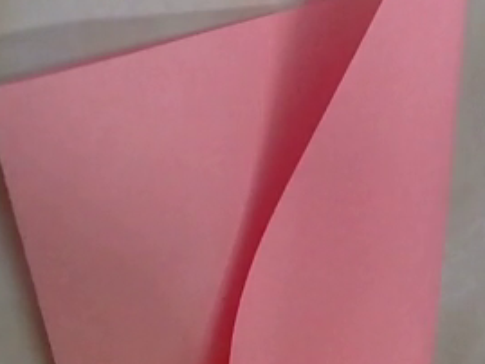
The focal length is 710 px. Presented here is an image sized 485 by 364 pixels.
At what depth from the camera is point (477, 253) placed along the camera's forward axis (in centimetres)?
13.9

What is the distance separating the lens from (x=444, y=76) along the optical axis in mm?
120

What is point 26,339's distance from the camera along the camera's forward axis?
0.072m

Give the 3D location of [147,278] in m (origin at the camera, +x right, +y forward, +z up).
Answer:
(-0.011, 0.081, -0.011)

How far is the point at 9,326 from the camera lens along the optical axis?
0.233ft

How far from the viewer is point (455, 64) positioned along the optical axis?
12.4cm

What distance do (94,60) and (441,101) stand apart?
65 mm

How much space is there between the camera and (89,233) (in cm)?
7.5

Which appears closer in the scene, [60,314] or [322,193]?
[60,314]

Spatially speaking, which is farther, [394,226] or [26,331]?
[394,226]

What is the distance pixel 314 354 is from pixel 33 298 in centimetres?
4.5

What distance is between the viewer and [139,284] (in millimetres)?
80

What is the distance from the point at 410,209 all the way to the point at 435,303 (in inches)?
0.82

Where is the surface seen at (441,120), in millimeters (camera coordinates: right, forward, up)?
(33, 120, 10)

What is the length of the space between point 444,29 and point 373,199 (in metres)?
0.033

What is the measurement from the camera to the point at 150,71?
0.081 meters

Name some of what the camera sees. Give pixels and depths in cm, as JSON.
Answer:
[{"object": "paper", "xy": [150, 258], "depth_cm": 8.1}]

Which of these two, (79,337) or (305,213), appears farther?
(305,213)
